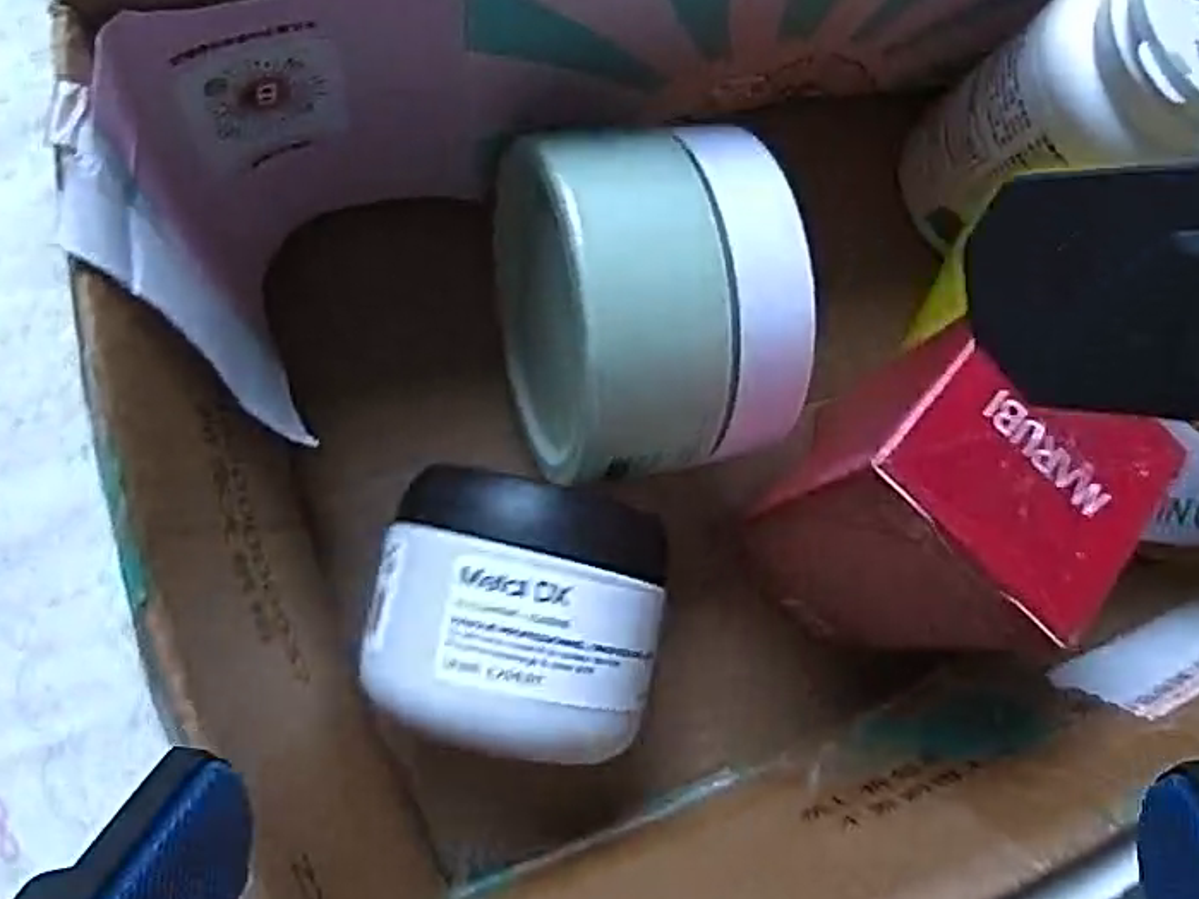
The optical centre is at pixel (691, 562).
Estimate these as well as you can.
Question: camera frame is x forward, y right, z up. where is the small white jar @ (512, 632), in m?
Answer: (0.168, -0.031, -0.026)

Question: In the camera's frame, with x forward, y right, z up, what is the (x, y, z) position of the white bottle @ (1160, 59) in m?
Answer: (0.161, 0.079, 0.071)

